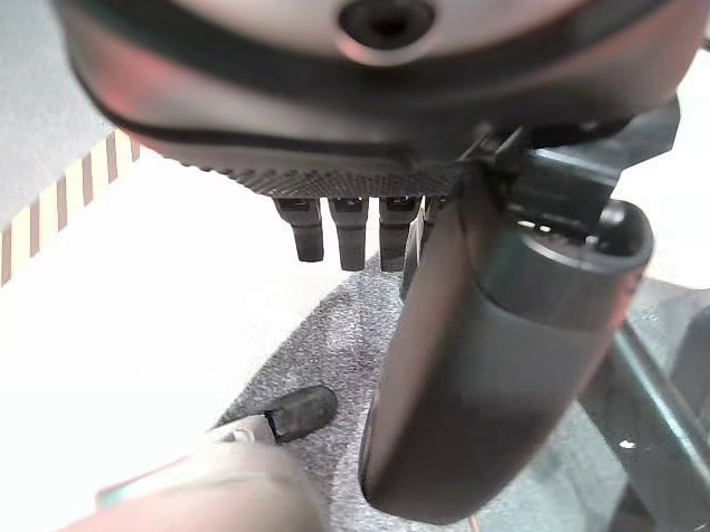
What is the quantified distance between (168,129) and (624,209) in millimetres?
85

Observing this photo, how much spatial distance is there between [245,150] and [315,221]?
0.239 ft

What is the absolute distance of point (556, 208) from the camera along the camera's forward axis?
0.059 meters

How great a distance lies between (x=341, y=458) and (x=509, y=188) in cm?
59.7

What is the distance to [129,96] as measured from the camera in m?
0.059

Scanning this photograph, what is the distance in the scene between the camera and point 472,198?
0.068 meters

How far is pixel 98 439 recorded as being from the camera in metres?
0.532

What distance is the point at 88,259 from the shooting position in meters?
0.624

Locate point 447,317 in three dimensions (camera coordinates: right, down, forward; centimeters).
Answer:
(1.8, 1.0, 6.6)

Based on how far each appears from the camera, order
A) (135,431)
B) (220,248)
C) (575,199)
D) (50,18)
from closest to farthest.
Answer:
1. (575,199)
2. (135,431)
3. (220,248)
4. (50,18)

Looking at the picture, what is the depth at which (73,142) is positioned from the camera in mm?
700

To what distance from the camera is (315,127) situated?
6.2cm

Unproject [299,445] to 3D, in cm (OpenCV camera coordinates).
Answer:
(-9.2, 29.7, 55.7)

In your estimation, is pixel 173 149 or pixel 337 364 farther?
pixel 337 364

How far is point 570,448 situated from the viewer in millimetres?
595

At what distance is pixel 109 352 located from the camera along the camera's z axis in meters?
0.575

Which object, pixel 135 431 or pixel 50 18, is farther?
pixel 50 18

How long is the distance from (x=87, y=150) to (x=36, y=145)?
3.68 inches

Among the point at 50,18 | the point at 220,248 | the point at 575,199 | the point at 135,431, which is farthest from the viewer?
the point at 50,18

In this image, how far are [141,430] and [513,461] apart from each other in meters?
0.636

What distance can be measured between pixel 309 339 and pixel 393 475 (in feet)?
1.774

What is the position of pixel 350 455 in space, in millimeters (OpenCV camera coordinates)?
(-7, 316, 555)

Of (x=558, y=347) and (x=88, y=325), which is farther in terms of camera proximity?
(x=88, y=325)
